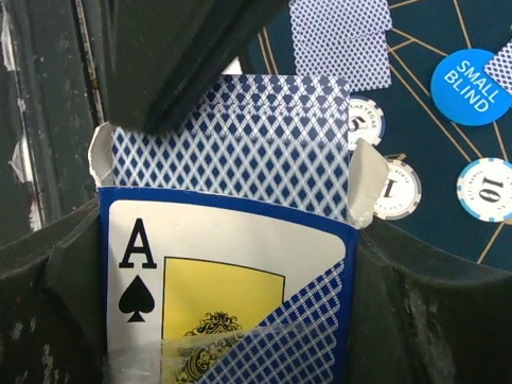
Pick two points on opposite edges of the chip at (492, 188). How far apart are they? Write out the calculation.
Actual size ≈ 3.9 cm
Edges: (492, 158), (492, 221)
Apparent size = 221 − 158 = 63 px
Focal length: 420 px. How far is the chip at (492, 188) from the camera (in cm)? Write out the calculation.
Distance from the camera = focal length × actual size ÷ apparent size = 420 × 3.9 ÷ 63 = 26.0 cm
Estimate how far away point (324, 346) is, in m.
0.10
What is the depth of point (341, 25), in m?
0.29
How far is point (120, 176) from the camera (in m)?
0.11
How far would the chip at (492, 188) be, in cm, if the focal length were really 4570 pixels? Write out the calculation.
Distance from the camera = focal length × actual size ÷ apparent size = 4570 × 3.9 ÷ 63 = 282.9 cm
